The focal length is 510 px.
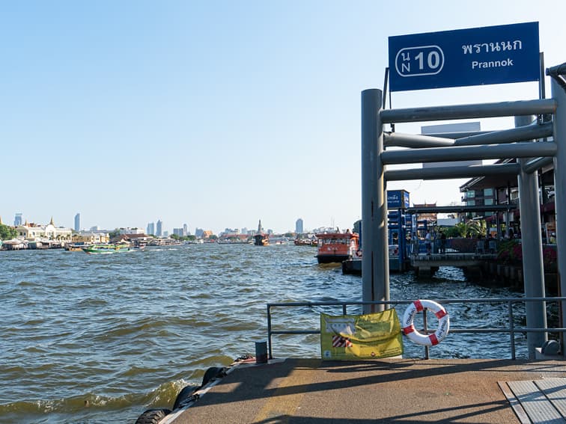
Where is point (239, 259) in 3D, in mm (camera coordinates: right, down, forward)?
(-6510, 7118, 75874)

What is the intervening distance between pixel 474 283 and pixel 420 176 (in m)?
29.5

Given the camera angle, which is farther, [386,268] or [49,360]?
[49,360]

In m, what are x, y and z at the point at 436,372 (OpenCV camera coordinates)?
(2.12, 2.22, 7.15)

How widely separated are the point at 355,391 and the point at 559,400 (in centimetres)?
222

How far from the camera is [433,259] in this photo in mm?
38099

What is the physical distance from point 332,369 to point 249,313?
13.8 metres

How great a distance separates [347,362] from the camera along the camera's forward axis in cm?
787

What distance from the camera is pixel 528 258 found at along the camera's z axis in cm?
892

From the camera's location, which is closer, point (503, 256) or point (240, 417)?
point (240, 417)

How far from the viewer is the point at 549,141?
25.6 ft

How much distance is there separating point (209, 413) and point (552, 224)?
37.8 m

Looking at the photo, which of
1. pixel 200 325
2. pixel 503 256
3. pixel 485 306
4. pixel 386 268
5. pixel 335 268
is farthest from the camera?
pixel 335 268

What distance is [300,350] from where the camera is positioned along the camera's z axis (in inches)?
558

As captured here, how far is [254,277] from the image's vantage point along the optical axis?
41645mm

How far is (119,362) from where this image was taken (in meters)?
13.4

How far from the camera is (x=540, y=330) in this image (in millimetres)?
7691

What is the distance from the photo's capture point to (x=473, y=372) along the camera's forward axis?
23.2 feet

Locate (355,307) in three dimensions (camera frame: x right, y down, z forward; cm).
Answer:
(312, 415, 2223)

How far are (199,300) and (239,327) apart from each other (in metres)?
8.52

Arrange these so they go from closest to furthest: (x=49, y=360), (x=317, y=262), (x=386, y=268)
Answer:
(x=386, y=268), (x=49, y=360), (x=317, y=262)

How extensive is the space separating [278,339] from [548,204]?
2964cm

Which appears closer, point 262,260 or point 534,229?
point 534,229
